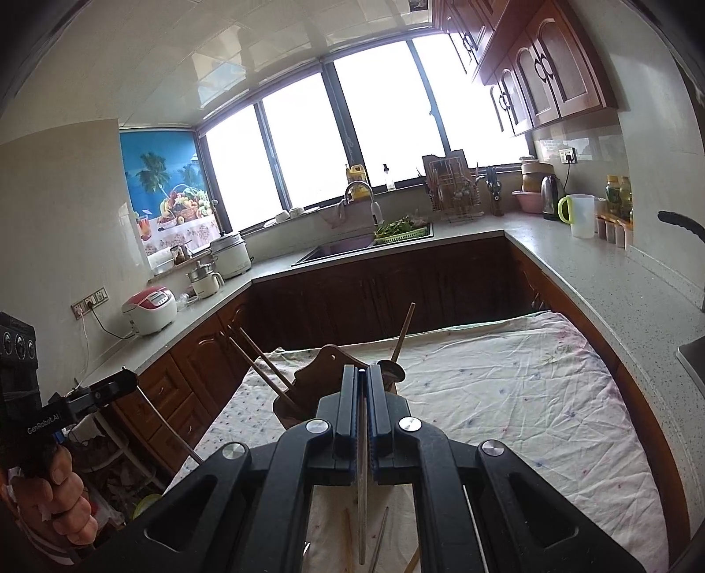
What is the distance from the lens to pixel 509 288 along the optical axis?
46.75 inches

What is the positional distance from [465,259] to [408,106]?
1.262m

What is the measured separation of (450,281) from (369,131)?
1.284 m

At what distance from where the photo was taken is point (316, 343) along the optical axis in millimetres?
1666

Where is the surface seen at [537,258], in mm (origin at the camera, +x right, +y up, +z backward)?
(569, 138, -720)

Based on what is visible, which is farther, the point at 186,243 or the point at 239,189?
the point at 239,189

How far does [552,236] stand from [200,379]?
1.678m

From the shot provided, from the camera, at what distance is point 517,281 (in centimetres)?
103.4

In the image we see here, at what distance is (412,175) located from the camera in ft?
5.796

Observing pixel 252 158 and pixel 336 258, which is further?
pixel 252 158

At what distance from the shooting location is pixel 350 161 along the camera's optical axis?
5.970 ft

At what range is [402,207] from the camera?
66.17 inches

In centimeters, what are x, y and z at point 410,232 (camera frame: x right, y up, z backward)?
(27.2, 36.9, -137.6)

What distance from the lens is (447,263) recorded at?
49.09 inches

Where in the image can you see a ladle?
(391, 368)

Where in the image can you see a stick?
(361,493)

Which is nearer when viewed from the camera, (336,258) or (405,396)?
(405,396)

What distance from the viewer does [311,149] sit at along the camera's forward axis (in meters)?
1.876

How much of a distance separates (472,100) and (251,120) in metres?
1.783
